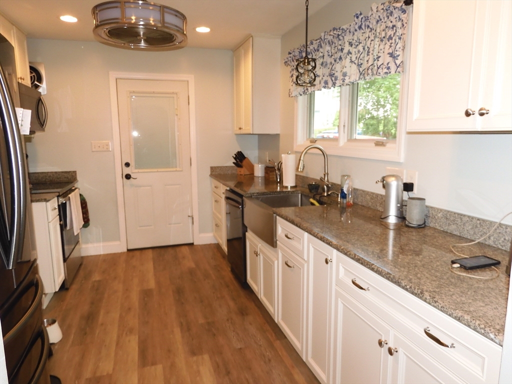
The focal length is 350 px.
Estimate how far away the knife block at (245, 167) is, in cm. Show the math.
Opposite edges: (245, 157), (245, 175)
Real size ≈ 22.5 cm
Size in pixels = 175 − 157 = 18 px
Depth = focal length × real size / size in pixels = 350 × 22.5 / 18 = 437.5 cm
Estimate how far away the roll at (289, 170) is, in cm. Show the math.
Opposite edges: (288, 153), (288, 187)
Real size ≈ 32.1 cm
Size in pixels = 187 − 153 = 34 px
Depth = focal length × real size / size in pixels = 350 × 32.1 / 34 = 330.4 cm
